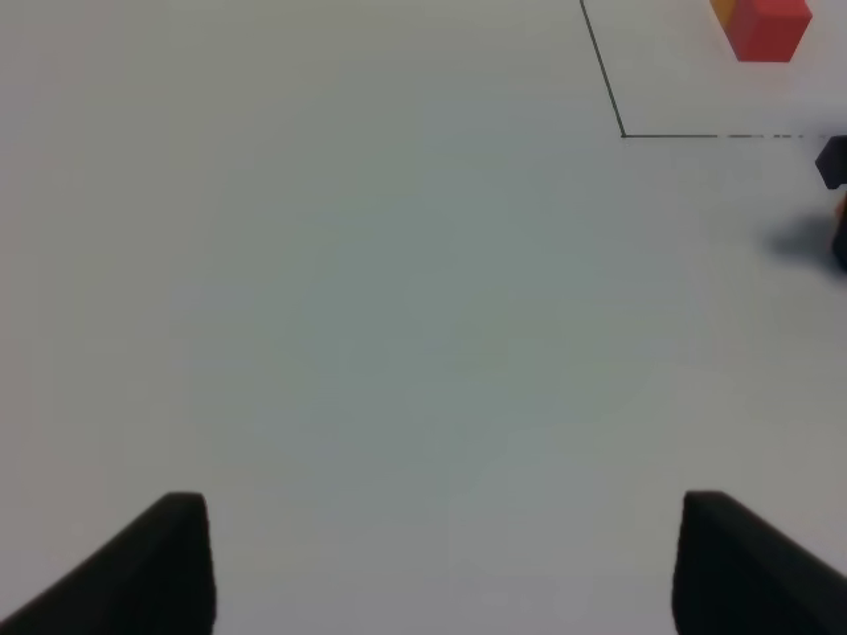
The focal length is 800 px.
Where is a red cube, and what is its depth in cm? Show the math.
Pixel: (765, 29)
Edge pixels: (727, 31), (803, 31)
Size in pixels = 803 − 727 = 76 px
Physical size ≈ 5.6 cm
Distance from the camera = focal length × physical size ÷ size in pixels = 800 × 5.6 ÷ 76 = 58.9 cm
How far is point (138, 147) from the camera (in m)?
0.497
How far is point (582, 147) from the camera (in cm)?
53.3
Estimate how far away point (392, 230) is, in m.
0.470
